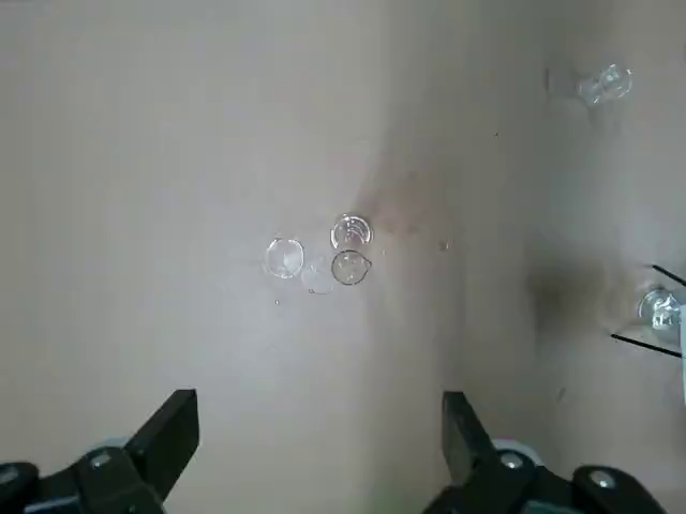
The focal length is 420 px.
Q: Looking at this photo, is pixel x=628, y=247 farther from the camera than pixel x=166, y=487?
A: yes
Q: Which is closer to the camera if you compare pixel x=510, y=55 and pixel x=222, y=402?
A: pixel x=510, y=55
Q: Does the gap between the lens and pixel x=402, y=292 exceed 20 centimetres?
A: yes
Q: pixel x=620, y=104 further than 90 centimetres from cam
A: no
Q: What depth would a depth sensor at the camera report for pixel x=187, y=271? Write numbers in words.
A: fifty-nine centimetres
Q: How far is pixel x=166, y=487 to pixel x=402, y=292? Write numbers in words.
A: fifty centimetres
